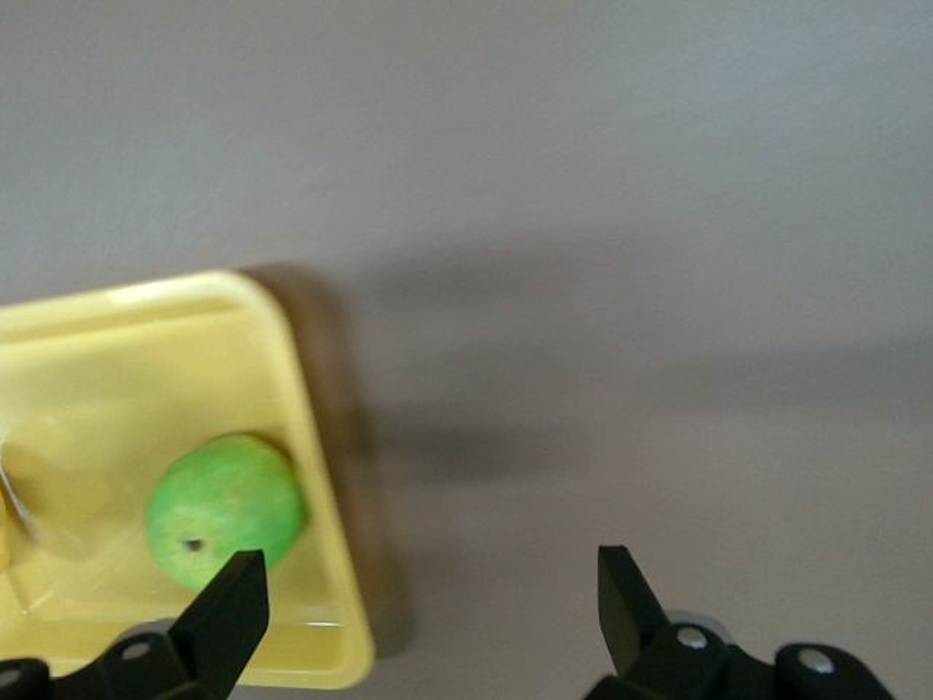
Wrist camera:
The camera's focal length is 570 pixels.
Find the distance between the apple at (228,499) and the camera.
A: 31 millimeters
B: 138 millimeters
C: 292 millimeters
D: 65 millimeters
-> C: 292 millimeters
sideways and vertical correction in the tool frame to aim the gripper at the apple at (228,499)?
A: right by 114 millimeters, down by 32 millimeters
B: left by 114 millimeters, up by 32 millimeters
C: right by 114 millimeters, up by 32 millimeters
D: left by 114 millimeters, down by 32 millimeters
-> D: left by 114 millimeters, down by 32 millimeters
